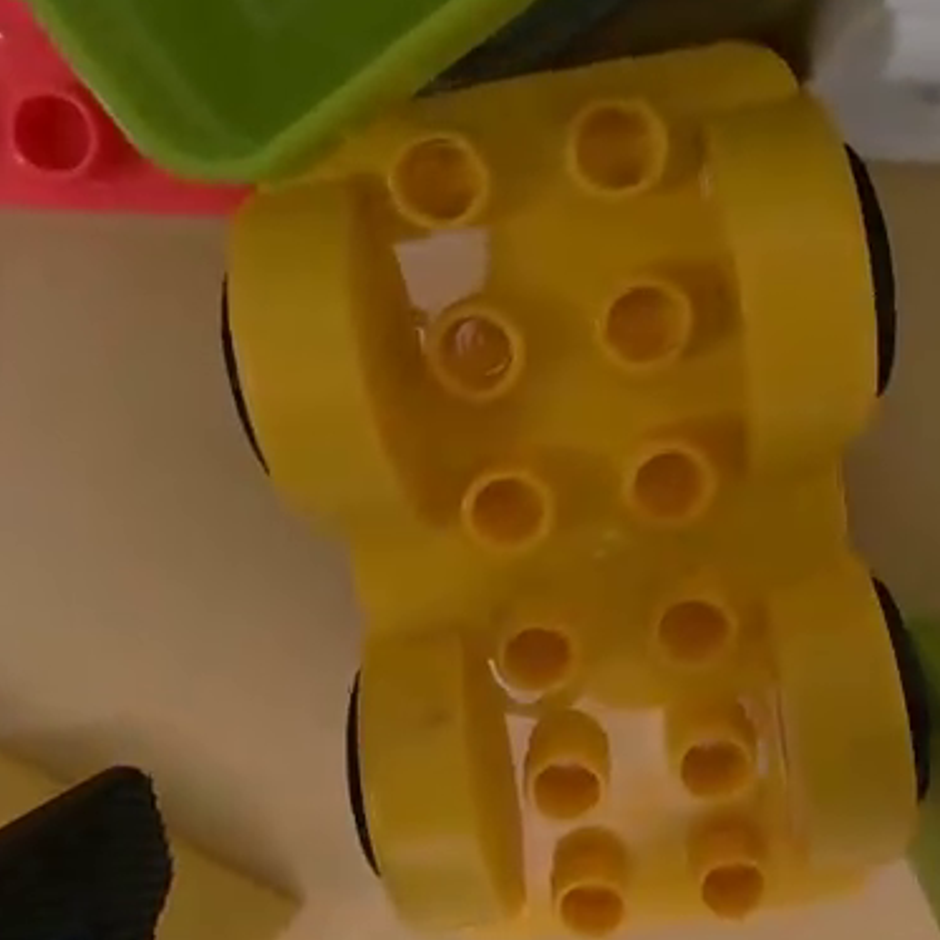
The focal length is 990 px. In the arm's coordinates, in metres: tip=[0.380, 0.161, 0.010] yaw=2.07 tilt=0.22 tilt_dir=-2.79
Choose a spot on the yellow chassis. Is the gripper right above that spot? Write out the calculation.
Yellow chassis: at (608, 515)
Where the gripper would land: (615, 762)
Offset right in the image: about -0.001 m
Offset up in the image: about 0.028 m
Image right, in the arm's axes = (cos(yaw), sin(yaw)) = (cos(2.07), sin(2.07)) = (-0.479, 0.878)
Image up, in the arm's axes = (-sin(yaw), cos(yaw)) = (-0.878, -0.479)
Move = offset right * image right + offset up * image up = -0.001 * (-0.479, 0.878) + 0.028 * (-0.878, -0.479) = (-0.024, -0.014) m
Goal = tip + move = (0.380, 0.161) + (-0.024, -0.014) = (0.356, 0.147) m
Distance to move = sqrt((-0.024)^2 + (-0.014)^2) = 0.028 m
Lined up (within 0.02 m)? 0.028 >= 0.02, so no
